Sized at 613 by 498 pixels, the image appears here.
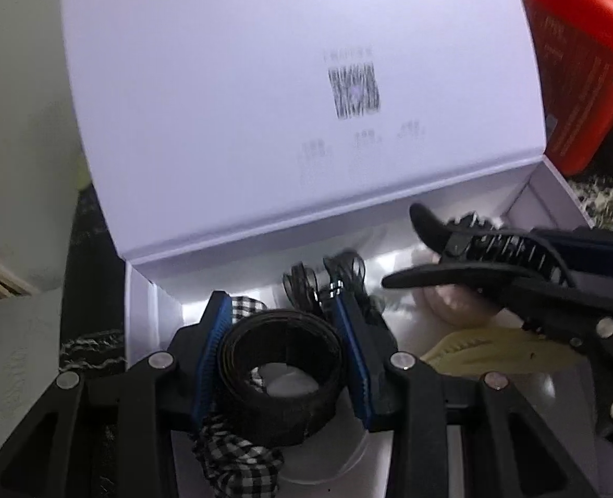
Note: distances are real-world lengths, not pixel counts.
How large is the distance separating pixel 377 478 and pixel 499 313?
4.05 inches

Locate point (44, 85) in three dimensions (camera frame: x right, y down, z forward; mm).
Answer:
(-281, -169, 223)

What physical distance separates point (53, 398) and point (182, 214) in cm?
8.4

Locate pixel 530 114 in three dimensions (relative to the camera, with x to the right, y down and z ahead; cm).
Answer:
(11.9, -6.5, 12.6)

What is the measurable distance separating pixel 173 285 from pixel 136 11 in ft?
0.41

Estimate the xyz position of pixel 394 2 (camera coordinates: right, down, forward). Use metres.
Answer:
(0.038, -0.098, 0.098)

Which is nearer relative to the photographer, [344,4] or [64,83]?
[344,4]

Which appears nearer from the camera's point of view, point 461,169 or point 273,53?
point 273,53

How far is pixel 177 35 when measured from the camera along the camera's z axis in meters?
0.09

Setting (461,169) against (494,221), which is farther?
(494,221)

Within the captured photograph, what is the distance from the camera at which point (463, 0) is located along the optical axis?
10.0 centimetres

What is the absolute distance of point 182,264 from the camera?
13.3 centimetres

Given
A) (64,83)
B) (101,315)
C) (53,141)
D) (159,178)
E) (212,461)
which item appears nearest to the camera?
(212,461)

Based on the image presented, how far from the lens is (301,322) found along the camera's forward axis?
0.337ft

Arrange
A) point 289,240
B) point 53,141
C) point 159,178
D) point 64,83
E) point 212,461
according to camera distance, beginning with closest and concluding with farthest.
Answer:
point 212,461, point 159,178, point 289,240, point 64,83, point 53,141

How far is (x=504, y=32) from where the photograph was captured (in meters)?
0.11

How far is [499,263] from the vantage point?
0.350ft

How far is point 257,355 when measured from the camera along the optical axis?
107mm

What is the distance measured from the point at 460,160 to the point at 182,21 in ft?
0.43

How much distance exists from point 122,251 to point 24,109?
31.0 cm

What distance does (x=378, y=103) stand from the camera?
0.373 feet

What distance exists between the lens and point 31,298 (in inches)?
18.73

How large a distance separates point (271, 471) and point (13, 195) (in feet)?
1.66
